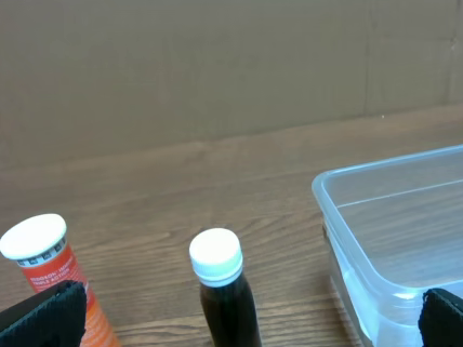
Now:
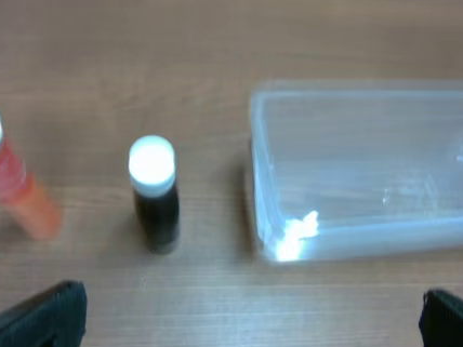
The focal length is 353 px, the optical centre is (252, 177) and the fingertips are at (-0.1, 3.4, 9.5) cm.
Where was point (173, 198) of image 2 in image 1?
[246, 292]
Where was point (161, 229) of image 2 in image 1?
[238, 339]
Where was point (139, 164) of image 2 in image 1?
[200, 249]
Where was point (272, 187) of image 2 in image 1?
[360, 252]
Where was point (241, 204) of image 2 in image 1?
[334, 314]
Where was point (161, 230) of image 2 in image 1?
[240, 341]
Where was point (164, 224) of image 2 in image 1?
[241, 329]
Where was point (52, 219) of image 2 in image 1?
out of view
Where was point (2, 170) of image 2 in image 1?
[63, 272]
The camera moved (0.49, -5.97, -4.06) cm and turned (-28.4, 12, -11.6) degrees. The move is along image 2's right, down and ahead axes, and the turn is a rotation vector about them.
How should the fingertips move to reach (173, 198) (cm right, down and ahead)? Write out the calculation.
Same point in image 1: (246, 292)
Lens distortion: small
With the camera's turn undone = (246, 292) rotated by (28.4, -12, 11.6) degrees = (166, 102)
Shift in y = 102 - 198 = -96 px
Pixels from centre = 102 - 177 = -75 px
Depth = (focal length · move down - pixels from centre · move ahead) / shift = (353 · (-5.97) - (-75) · (-4.06)) / (-96) = (-2107.41 - 304.5) / (-96) = -2411.91 / (-96) = 25.1 cm
Right of the camera = (x - centre x) · depth / focal length = (173 - 252) · 25.1 / 353 = -5.6 cm
Down from the camera = (y - centre y) · depth / focal length = (198 - 177) · 25.1 / 353 = 1.5 cm
Offset = (right, down, depth) - fingertips = (-5.6, 1.5, 25.1) - (-0.1, 3.4, 9.5) = (-5.5, -1.9, 15.6) cm
Would closing now pinch that exact spot? no
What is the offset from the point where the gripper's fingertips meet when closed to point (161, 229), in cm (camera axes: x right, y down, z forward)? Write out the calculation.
Same point in image 1: (238, 339)
Lens distortion: small
With the camera's turn undone = (238, 339) rotated by (28.4, -12, 11.6) degrees = (152, 144)
Shift in y = 144 - 229 = -85 px
Pixels from centre = 144 - 177 = -33 px
Depth = (focal length · move down - pixels from centre · move ahead) / shift = (353 · (-5.97) - (-33) · (-4.06)) / (-85) = (-2107.41 - 133.98) / (-85) = -2241.39 / (-85) = 26.4 cm
Right of the camera = (x - centre x) · depth / focal length = (161 - 252) · 26.4 / 353 = -6.8 cm
Down from the camera = (y - centre y) · depth / focal length = (229 - 177) · 26.4 / 353 = 3.9 cm
Offset = (right, down, depth) - fingertips = (-6.8, 3.9, 26.4) - (-0.1, 3.4, 9.5) = (-6.7, 0.5, 16.9) cm
Would closing now pinch that exact spot? no
